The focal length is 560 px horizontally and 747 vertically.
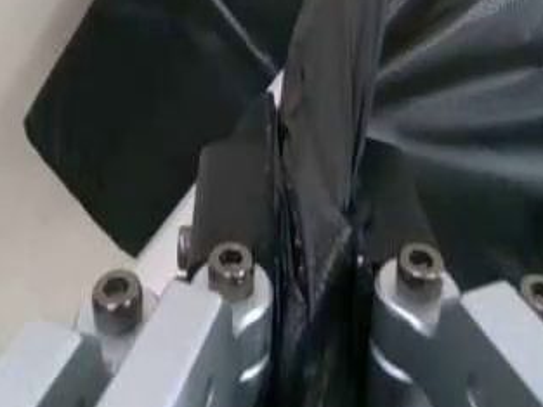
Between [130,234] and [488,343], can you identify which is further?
[130,234]

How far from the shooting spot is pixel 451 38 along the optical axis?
5.68 inches

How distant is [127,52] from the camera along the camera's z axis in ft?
1.06

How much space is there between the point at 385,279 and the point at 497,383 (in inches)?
0.85

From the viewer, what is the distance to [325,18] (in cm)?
11.3

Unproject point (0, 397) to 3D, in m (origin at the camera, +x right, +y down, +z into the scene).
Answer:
(-0.033, 0.018, 0.068)

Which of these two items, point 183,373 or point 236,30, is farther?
point 236,30

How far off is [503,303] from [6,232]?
0.49 m

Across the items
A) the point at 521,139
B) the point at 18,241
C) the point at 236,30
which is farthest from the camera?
the point at 18,241

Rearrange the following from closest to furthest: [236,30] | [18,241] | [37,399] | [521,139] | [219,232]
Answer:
[37,399]
[219,232]
[521,139]
[236,30]
[18,241]

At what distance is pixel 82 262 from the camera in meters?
0.54

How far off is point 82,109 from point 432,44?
0.24 meters

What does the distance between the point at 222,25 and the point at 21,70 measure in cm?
17.0

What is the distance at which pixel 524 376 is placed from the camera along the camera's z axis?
7.0 cm

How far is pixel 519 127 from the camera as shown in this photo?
159 mm

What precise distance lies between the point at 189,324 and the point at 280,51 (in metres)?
0.27

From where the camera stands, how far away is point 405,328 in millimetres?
87

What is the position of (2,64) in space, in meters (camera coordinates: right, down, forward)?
(-0.193, -0.075, 0.388)

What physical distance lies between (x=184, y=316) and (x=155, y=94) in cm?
26.3

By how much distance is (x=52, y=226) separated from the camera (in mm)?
501

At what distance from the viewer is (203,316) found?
8.0 centimetres

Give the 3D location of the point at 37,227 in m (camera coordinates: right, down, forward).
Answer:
(-0.211, 0.016, 0.498)
